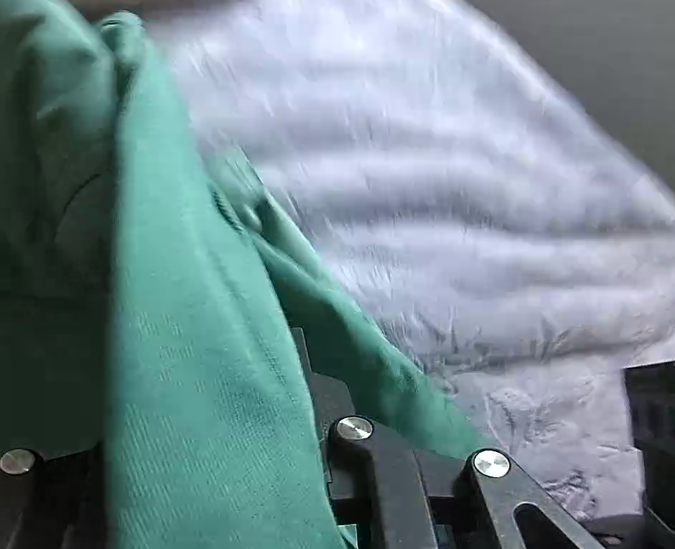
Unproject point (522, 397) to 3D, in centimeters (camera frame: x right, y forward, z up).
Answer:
(11.6, 25.2, -7.6)

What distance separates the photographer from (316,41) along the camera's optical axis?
333 mm

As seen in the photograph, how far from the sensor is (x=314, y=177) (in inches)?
10.60

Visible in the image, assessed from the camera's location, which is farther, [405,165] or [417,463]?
[405,165]

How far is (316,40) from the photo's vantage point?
0.332 metres

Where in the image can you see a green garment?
(23, 169)

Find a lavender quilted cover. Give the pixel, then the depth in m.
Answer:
(468, 169), 0.313 m

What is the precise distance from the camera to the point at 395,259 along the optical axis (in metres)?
0.264

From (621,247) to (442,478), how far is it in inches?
14.02

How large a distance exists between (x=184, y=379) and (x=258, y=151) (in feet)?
0.709

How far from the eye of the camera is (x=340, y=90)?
12.20 inches

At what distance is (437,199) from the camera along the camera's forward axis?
11.55 inches

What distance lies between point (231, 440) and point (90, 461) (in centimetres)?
3.0

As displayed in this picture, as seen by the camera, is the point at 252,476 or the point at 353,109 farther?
the point at 353,109

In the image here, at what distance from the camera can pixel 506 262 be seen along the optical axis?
28.9 centimetres

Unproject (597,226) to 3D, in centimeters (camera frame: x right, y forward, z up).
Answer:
(22.5, 33.2, 3.3)

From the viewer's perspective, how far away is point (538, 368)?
0.863 ft

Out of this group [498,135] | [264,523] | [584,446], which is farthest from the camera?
[498,135]

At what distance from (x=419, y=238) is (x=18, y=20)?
0.790 ft
